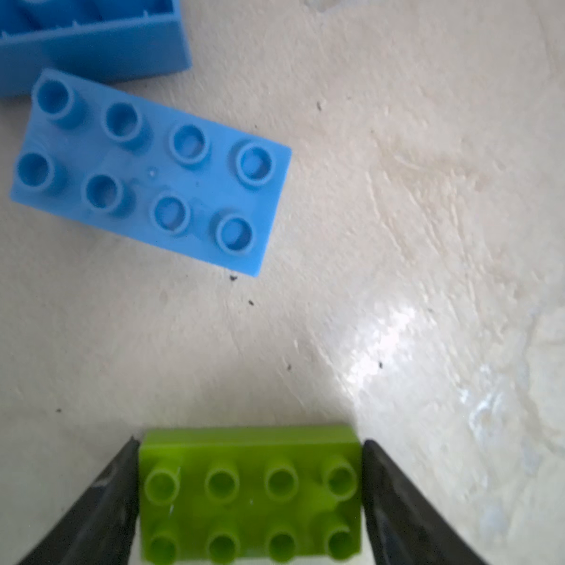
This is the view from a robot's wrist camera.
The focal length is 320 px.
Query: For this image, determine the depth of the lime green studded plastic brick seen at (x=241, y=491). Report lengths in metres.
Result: 0.085
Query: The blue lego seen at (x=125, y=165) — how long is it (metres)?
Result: 0.062
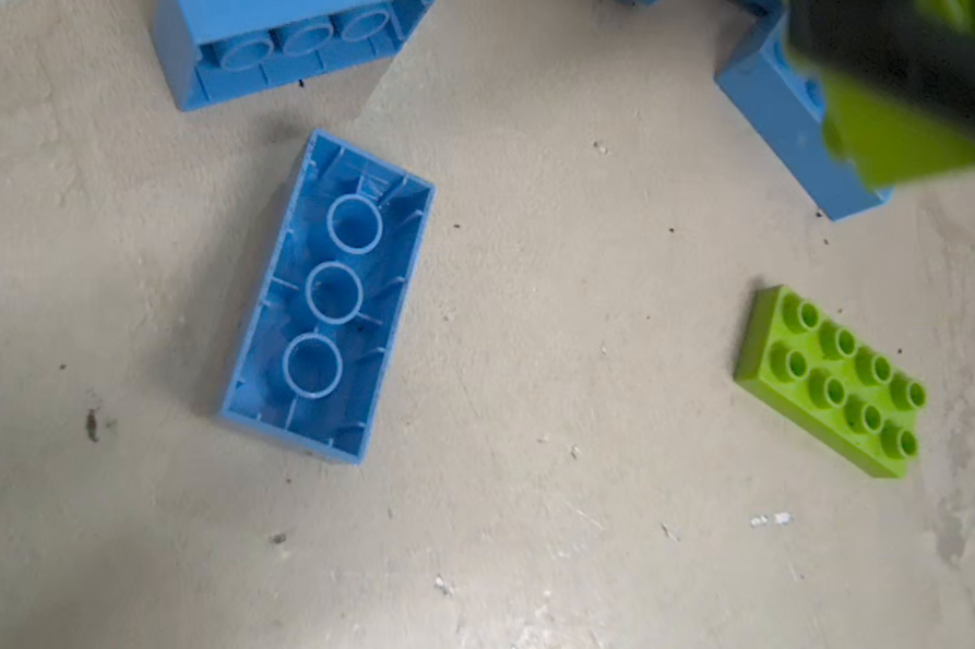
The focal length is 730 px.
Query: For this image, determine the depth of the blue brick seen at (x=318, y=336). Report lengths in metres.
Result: 0.159
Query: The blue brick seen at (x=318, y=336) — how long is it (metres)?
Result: 0.065
